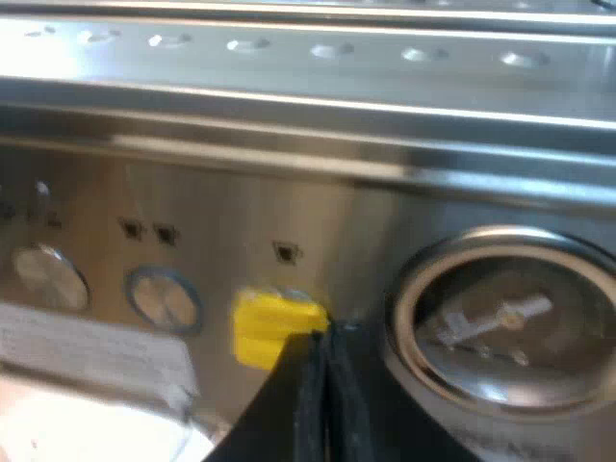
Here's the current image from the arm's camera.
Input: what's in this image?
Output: A blurry close-up of the stainless steel front of what looks like an espresso machine, with round buttons, a yellow patch and a round dial.
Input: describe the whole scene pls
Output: A brushed metal machine panel fills most of the view, with a row of round buttons marked by small dark cup icons and a round dial on the right. A yellow patch covers the area around one button, and a dark, out-of-focus shape sticks up from the bottom edge in front of the panel. Bright light reflects off the metal at the upper left, and there's a pale surface at the lower left.
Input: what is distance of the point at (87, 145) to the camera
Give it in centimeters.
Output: 11.3 centimeters.
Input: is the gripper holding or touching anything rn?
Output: Can't tell, too blurry
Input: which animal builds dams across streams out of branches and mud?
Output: Beavers do.
